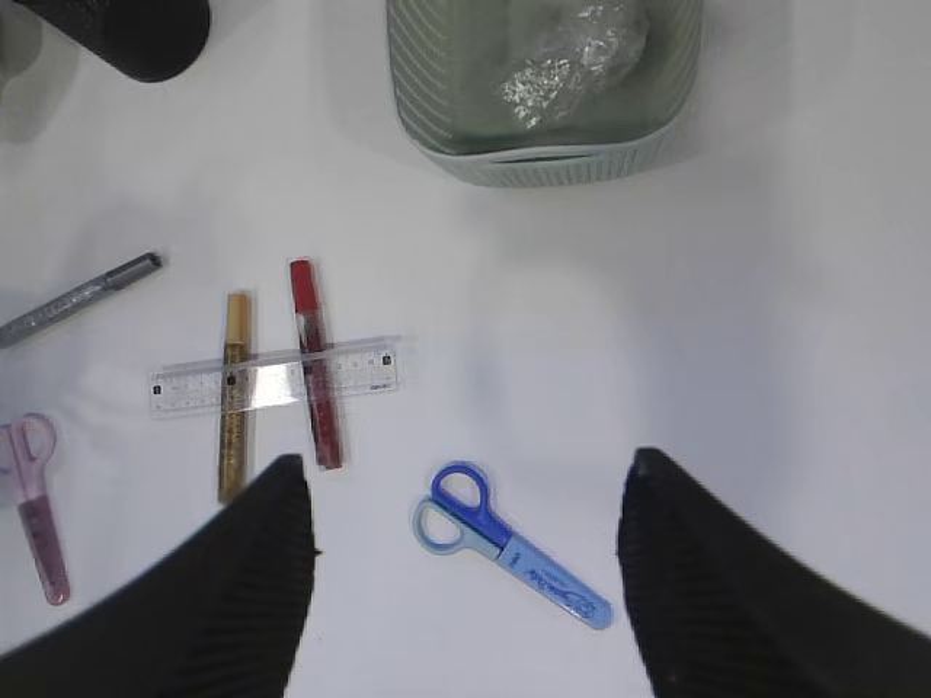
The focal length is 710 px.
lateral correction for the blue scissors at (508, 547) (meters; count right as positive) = 0.030
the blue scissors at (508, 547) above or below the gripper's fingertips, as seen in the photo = below
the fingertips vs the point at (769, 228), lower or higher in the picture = lower
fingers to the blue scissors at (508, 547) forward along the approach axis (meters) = 0.214
